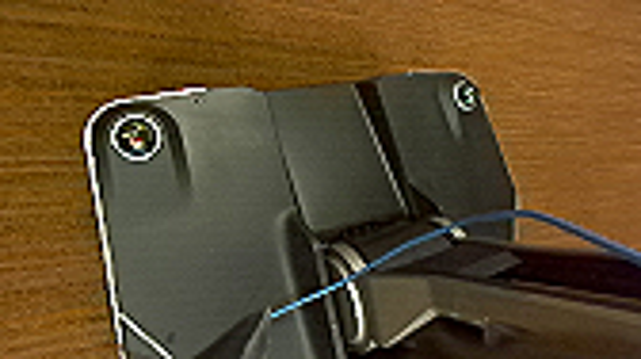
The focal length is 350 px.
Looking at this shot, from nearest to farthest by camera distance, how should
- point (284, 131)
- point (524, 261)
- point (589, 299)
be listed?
point (589, 299) < point (524, 261) < point (284, 131)

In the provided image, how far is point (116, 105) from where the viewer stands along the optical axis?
16.02 inches

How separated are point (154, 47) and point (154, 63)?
67 mm

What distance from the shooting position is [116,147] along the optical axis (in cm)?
39.2

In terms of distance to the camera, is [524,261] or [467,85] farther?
[467,85]

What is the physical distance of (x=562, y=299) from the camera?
211 millimetres

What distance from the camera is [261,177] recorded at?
45.6 cm

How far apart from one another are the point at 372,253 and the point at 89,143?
1.117 feet

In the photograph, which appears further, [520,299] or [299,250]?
[299,250]

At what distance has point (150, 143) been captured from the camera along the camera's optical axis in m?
0.41

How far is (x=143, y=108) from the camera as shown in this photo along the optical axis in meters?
0.41

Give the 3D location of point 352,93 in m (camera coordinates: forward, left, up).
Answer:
(0.601, -0.057, 0.150)

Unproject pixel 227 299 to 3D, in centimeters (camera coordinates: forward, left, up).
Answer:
(40.6, 10.9, -14.1)

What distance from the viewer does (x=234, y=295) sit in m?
0.41

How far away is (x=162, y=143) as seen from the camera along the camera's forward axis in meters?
0.41

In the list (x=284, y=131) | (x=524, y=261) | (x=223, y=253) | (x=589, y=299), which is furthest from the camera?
(x=284, y=131)

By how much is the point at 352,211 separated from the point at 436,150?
0.612 ft

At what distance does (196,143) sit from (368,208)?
266 millimetres

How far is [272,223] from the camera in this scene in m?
0.44

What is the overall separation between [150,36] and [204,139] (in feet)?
1.02

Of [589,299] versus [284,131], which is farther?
[284,131]

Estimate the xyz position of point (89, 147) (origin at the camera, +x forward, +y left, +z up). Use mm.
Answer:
(386, 257, 37)

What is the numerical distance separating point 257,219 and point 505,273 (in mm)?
281
